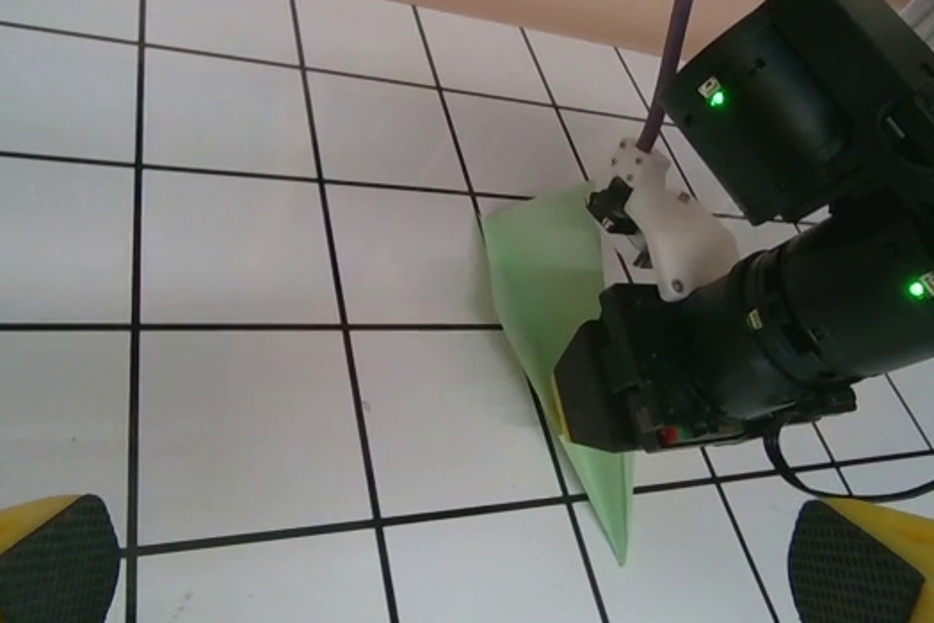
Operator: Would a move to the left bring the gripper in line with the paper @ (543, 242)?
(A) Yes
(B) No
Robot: B
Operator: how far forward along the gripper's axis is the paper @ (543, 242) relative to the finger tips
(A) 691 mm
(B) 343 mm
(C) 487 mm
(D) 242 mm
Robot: B
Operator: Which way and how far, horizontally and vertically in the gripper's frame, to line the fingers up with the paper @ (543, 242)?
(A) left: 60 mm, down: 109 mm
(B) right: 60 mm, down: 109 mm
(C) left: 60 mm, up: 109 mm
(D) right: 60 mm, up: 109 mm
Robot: B
